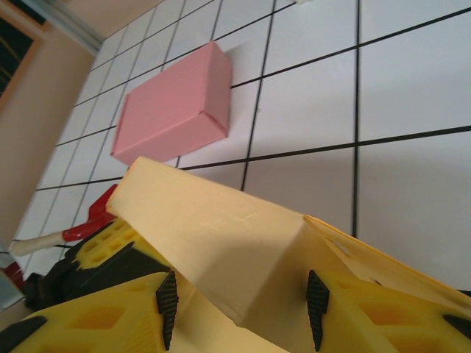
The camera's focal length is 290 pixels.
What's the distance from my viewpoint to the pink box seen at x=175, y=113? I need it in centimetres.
Approximately 30.6 centimetres.
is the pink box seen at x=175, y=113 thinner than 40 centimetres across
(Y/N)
Y.
